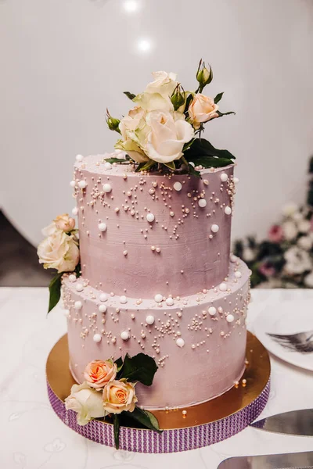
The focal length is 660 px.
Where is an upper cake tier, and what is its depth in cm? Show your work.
Position in the image: (152, 228)
Edge pixels: (79, 217), (229, 241)
Apparent span = sqrt((229 - 79)^2 + (241 - 217)^2) = 152 px
Physical span ≈ 17.3 cm
Depth = focal length * physical span / apparent span = 660 * 17.3 / 152 = 75.1 cm
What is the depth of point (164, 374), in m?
0.768
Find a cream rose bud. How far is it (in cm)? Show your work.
Position in the image: (167, 135)
Edge pixels: (159, 162), (173, 112)
Apparent span = sqrt((173 - 159)^2 + (162 - 112)^2) = 52 px
Physical span ≈ 5.3 cm
Depth = focal length * physical span / apparent span = 660 * 5.3 / 52 = 67.3 cm
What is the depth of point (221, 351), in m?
0.795
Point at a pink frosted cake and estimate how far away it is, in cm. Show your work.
Position in the image: (151, 261)
Edge pixels: (116, 442), (167, 73)
Apparent span = sqrt((167 - 116)^2 + (442 - 73)^2) = 373 px
Physical span ≈ 42.7 cm
Depth = focal length * physical span / apparent span = 660 * 42.7 / 373 = 75.6 cm
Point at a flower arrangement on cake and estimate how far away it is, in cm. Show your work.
Position in the image: (170, 127)
Edge pixels: (108, 159), (232, 111)
Apparent span = sqrt((232 - 108)^2 + (159 - 111)^2) = 133 px
Physical span ≈ 14.2 cm
Depth = focal length * physical span / apparent span = 660 * 14.2 / 133 = 70.5 cm
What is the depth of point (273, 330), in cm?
98.7
